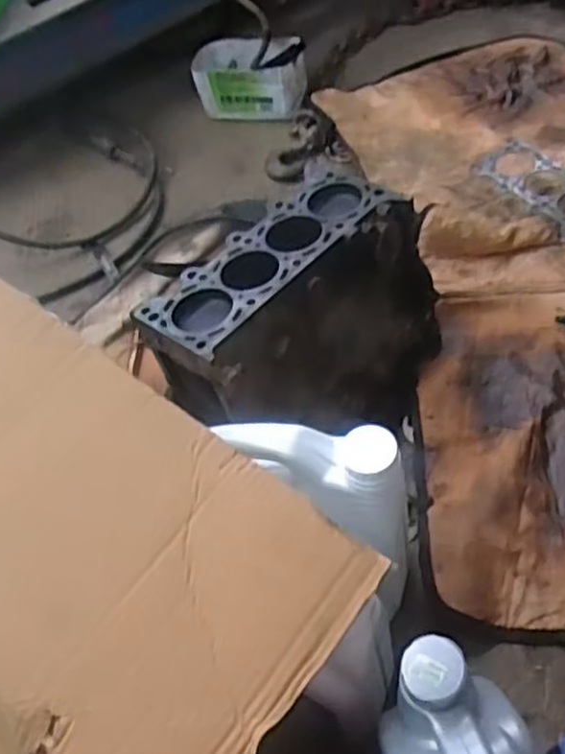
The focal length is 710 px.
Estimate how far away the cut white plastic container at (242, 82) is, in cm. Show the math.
Edge pixels: (192, 78), (307, 78)
Physical size ~ 22.3 cm
Size in the image = 307 - 192 = 115 px
Depth = focal length * physical size / size in the image = 710 * 22.3 / 115 = 137.7 cm
